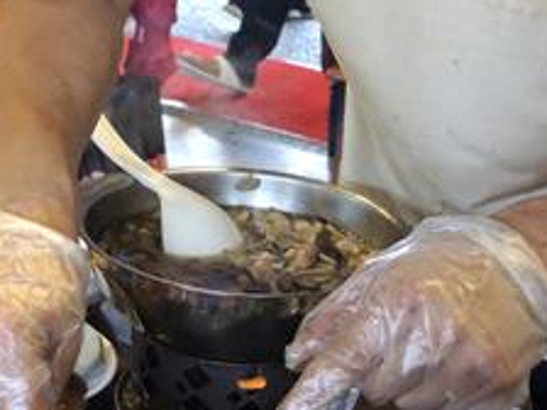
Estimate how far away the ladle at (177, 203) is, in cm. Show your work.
Endpoints: (92, 133), (238, 249)
Actual size ≈ 13.5 cm
Size in the image = √((238 − 92)² + (249 − 133)²) = 186 px
Focal length ≈ 1180 px
Depth = focal length × actual size / size in the image = 1180 × 13.5 / 186 = 85.6 cm
